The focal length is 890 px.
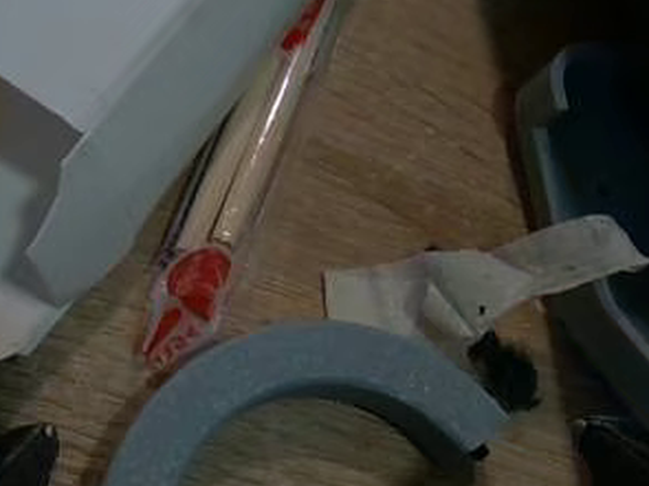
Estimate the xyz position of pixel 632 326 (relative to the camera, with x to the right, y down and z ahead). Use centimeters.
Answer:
(4.5, 1.3, 13.6)

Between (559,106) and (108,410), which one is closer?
(108,410)

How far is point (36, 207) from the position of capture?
11.3cm

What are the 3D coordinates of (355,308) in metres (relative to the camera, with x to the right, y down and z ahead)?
(0.004, 0.010, 0.137)

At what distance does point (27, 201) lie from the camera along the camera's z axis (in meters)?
0.112

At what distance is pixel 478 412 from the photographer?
129mm

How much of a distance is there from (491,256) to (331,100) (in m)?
0.037

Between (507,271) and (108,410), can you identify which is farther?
(507,271)

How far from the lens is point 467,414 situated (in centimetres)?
12.8

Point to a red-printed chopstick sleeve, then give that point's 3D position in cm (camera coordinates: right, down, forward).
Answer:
[236, 203], at (-1.4, -0.6, 13.7)

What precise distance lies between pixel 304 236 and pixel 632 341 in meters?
0.050

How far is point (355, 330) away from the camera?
0.416 feet

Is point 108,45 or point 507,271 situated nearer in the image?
point 108,45

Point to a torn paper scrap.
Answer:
(482, 295)

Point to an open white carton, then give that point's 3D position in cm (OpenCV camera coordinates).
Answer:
(148,16), at (-2.3, -2.9, 11.7)

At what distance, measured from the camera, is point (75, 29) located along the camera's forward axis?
0.112m

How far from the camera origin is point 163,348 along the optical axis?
12.3 cm

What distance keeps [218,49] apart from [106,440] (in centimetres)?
5.5

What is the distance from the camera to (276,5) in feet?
0.438

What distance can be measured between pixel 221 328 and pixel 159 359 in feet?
0.034
